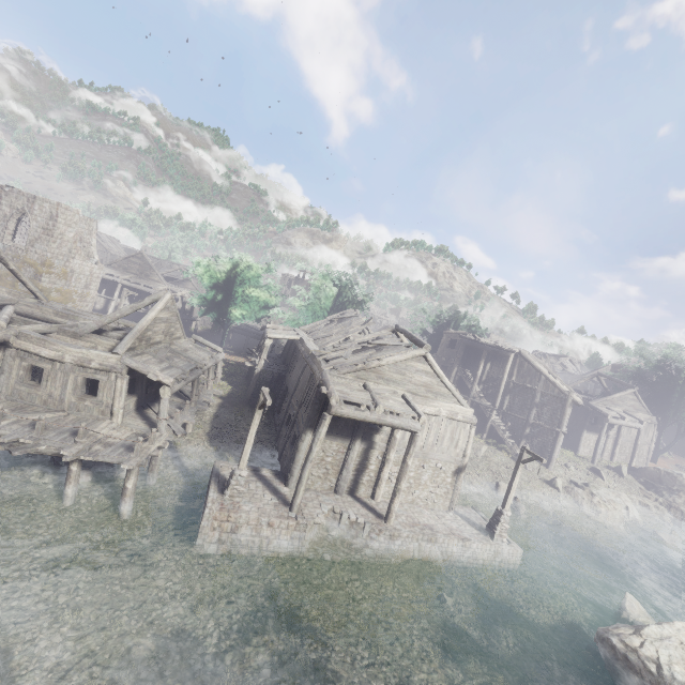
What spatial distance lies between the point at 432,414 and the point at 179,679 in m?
14.2

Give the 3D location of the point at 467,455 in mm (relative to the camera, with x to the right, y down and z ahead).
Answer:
(7111, 6439, 19531)

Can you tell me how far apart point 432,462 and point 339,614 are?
925 centimetres

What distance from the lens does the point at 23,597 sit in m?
9.75

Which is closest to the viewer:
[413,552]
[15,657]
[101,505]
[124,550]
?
[15,657]

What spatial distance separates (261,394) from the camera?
14156 mm

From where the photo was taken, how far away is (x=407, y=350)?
17547 mm

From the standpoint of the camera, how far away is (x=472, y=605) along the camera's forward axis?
14.1 meters

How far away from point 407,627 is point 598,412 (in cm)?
3267

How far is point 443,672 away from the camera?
10.9m

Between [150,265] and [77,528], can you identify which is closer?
[77,528]

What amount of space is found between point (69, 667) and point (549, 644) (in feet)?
52.0

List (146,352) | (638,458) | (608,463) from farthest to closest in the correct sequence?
(638,458) > (608,463) > (146,352)

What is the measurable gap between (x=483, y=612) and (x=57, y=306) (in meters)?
29.4

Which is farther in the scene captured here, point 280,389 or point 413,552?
point 280,389

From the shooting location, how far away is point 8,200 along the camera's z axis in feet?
91.2

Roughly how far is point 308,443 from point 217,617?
24.3ft

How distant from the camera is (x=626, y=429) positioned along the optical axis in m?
37.1

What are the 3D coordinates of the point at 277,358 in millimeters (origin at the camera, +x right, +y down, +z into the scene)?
(-5722, 1371, 30266)

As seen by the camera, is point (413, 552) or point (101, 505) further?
point (413, 552)

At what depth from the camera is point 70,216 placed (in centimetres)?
2848

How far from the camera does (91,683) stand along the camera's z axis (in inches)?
322

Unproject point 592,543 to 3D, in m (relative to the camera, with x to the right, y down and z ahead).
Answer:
(15.86, 12.73, 21.73)
